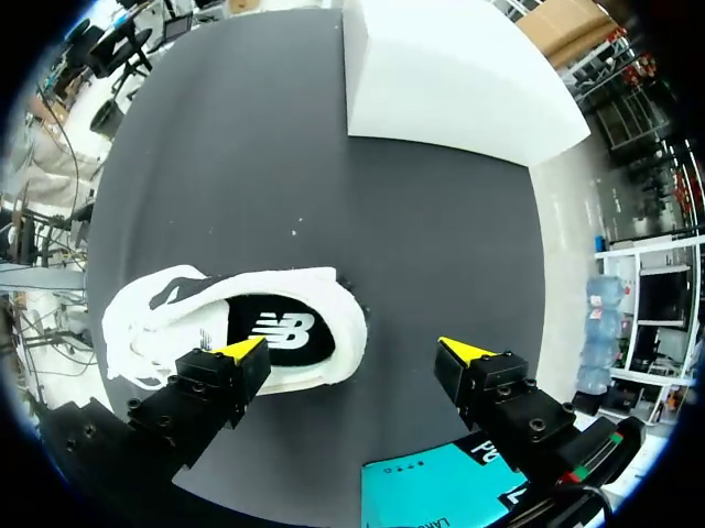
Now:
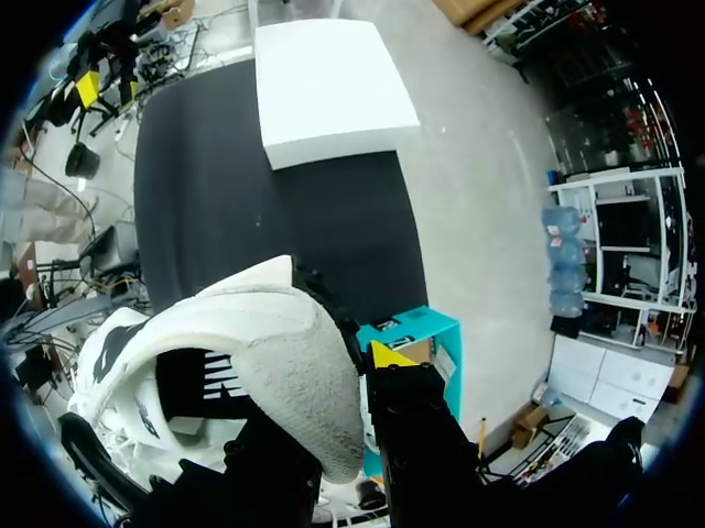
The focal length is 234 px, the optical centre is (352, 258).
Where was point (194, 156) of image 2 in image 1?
[211, 93]
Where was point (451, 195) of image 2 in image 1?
hidden
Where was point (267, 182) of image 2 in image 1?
[332, 153]
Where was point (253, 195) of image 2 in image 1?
[298, 171]
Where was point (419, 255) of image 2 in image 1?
[541, 338]
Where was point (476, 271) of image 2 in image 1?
hidden
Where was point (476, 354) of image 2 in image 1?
hidden
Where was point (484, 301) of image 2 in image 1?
hidden
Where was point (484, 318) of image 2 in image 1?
hidden
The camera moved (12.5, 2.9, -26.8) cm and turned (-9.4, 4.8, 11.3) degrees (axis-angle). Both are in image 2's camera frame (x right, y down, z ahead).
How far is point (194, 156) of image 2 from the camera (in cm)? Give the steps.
Same point in image 1: (211, 93)
Lens distortion: too large to triangulate
Depth ~ 43.2 cm
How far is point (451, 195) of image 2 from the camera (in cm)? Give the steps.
Same point in image 1: hidden, so can't triangulate
Depth ~ 145.2 cm
